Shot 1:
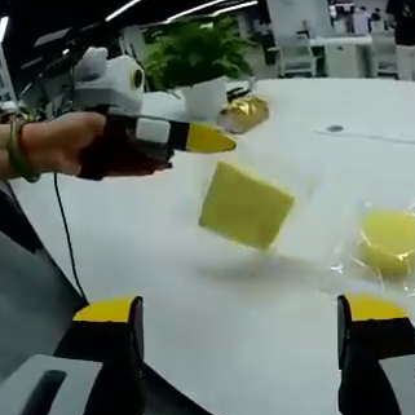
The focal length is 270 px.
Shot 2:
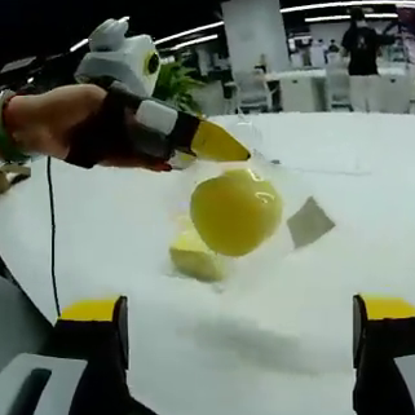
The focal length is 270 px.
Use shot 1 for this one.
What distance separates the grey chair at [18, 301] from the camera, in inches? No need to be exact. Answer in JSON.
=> {"answer_in": 9}
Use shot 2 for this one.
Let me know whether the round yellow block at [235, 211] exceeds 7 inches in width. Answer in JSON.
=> {"answer": false}
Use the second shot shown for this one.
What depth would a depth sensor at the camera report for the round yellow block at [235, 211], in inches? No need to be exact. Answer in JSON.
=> {"answer_in": 9}
